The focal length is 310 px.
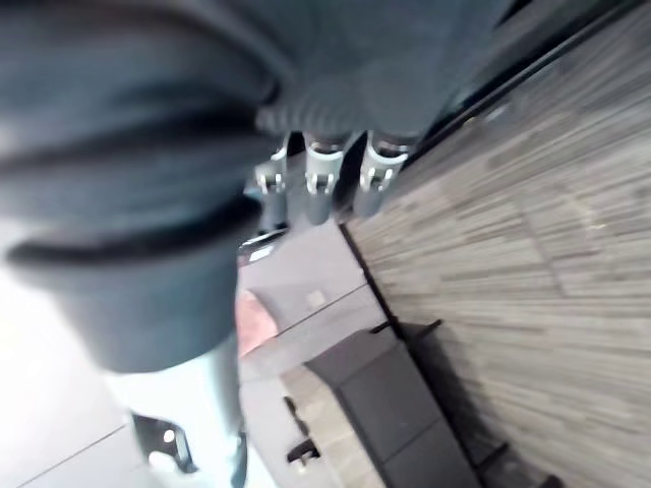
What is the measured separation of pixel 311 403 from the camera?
3.716 feet

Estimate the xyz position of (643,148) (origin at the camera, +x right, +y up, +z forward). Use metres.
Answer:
(0.618, 0.201, 0.571)

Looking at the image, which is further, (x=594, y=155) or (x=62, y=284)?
(x=594, y=155)

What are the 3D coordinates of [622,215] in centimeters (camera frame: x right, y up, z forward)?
(66.3, 8.8, 66.3)

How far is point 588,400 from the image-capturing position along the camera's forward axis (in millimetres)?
963

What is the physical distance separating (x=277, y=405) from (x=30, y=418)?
908mm

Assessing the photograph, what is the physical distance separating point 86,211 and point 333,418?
1.166m

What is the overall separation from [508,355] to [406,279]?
49.0 cm

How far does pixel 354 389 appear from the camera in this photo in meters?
1.073

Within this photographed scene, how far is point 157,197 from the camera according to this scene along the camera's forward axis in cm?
6.4

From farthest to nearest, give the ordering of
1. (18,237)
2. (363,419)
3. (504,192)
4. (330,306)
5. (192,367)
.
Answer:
1. (330,306)
2. (363,419)
3. (504,192)
4. (192,367)
5. (18,237)

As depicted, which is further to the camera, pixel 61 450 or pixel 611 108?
pixel 61 450

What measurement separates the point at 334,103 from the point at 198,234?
0.047m

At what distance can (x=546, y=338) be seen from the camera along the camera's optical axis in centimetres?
98.4

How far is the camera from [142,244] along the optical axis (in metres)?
0.081

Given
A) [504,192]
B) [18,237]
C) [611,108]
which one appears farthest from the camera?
[504,192]

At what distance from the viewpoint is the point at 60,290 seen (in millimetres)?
75

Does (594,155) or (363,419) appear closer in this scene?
(594,155)

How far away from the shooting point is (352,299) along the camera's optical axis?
5.216 ft

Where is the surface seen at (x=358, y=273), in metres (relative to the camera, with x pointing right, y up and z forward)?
(0.225, -0.095, 1.621)

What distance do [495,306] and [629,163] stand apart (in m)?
0.604

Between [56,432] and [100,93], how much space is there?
1.575 meters

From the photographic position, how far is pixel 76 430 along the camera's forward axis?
1.150 metres
